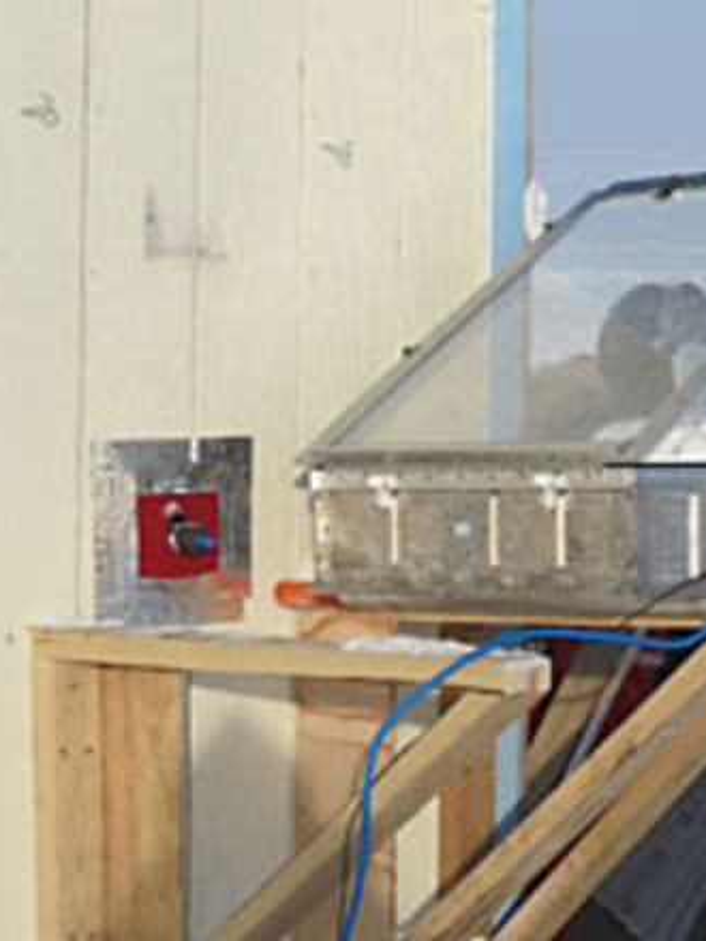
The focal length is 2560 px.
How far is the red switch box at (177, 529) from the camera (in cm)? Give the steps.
Edge pixels: (177, 491), (177, 579)
True size: about 11.7 cm
Size in pixels = 579 - 491 = 88 px
Depth = focal length * true size / size in pixels = 2560 * 11.7 / 88 = 340.4 cm
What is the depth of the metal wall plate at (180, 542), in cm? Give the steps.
Edge pixels: (170, 438), (170, 625)
True size: about 24.8 cm
Size in pixels = 625 - 438 = 187 px
Depth = focal length * true size / size in pixels = 2560 * 24.8 / 187 = 339.5 cm
